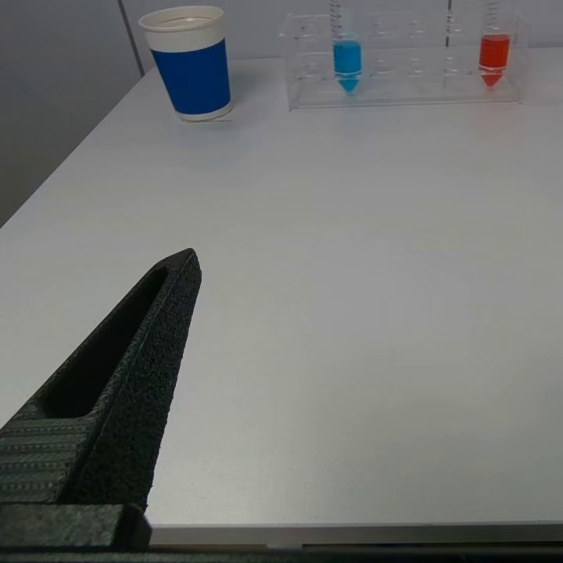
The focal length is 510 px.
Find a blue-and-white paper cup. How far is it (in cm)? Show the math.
Position in the image: (184, 30)
Edge pixels: (158, 67), (226, 60)
Apparent size = sqrt((226 - 158)^2 + (67 - 60)^2) = 68 px
Actual size: about 6.6 cm
Distance = focal length * actual size / apparent size = 510 * 6.6 / 68 = 49.5 cm
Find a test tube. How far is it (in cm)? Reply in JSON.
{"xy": [347, 53], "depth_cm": 50.6}
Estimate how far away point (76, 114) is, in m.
0.754
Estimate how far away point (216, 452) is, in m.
0.236
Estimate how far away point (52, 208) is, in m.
0.405
